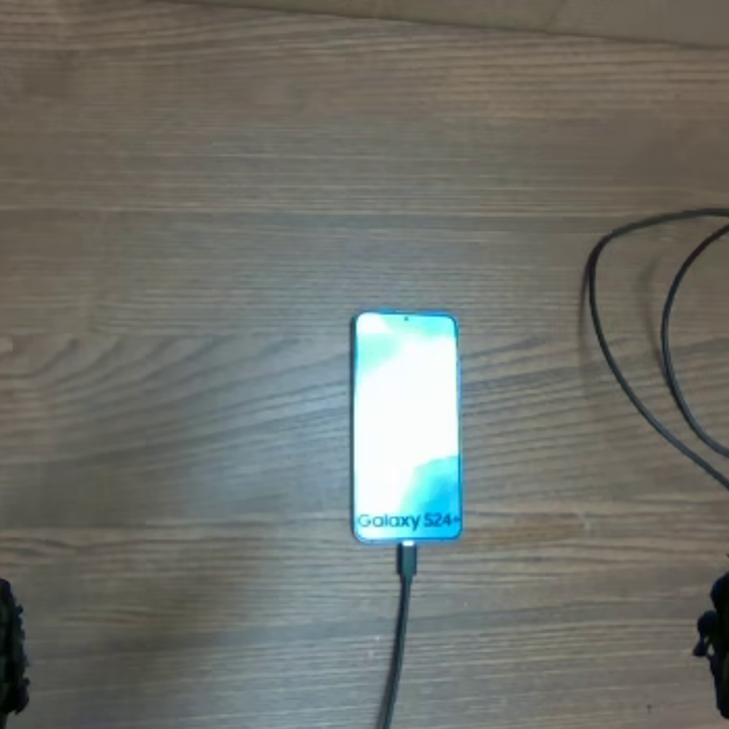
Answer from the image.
Looking at the image, how far left or right of the fingertips is the phone at column 409, row 367 (m)? Round it.
0.04 m to the right, more or less.
fingertips to the phone at column 409, row 367, forward component along the tool axis only (m)? Round it.
About 0.36 m, forward only.
